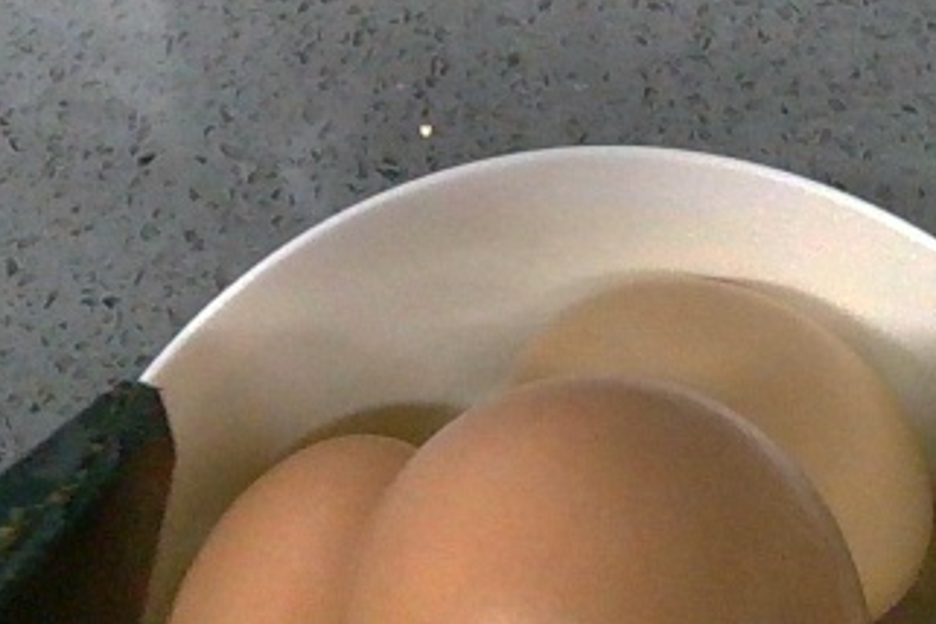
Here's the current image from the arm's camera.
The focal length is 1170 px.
In the photo, the cream-white round bowl located at column 447, row 217 appears, relative to the smooth orange-brown egg located at column 605, row 616, more to the left.
In distance from the camera, the cream-white round bowl located at column 447, row 217 compared with the smooth orange-brown egg located at column 605, row 616 is farther.
Sliding the cream-white round bowl located at column 447, row 217 over to the smooth orange-brown egg located at column 605, row 616 would move it in the image in this vertical direction: down.
